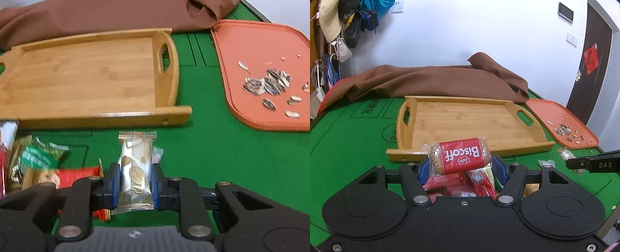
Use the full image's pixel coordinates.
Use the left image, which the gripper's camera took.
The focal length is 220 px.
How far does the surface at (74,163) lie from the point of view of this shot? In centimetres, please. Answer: 24.5 cm
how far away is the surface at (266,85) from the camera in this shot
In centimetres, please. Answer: 31.8 cm
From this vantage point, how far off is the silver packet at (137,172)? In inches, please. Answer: 5.1 in
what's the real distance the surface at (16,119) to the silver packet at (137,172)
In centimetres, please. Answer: 21.9 cm
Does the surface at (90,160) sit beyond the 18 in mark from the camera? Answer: no
